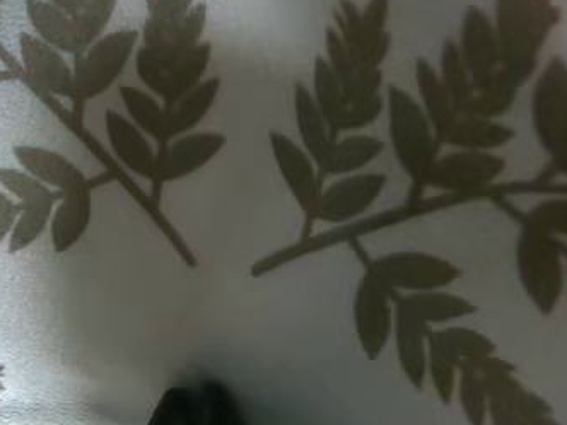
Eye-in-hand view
Does point [308, 412] fall at a range of less than 6.3 centimeters from the camera? Write 1 for yes and 0 for no.
0
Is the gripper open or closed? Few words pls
Can't tell from this view
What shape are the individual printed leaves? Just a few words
Pointed ovals
Does the smooth leaf-print fabric located at [168, 128] fall at a range of less than 6 centimeters from the camera? Write 1 for yes and 0 for no.
0
For this image, is point [357, 243] less than 15 centimeters away from the camera? Write 1 for yes and 0 for no.
1
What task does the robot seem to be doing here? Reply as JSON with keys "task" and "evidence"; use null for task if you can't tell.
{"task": null, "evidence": "close view of a printed surface with a dark blurry shape at the bottom edge, no clear action visible"}
depth of point [473, 217]
I need it in centimetres.
Approximately 8.6 centimeters.
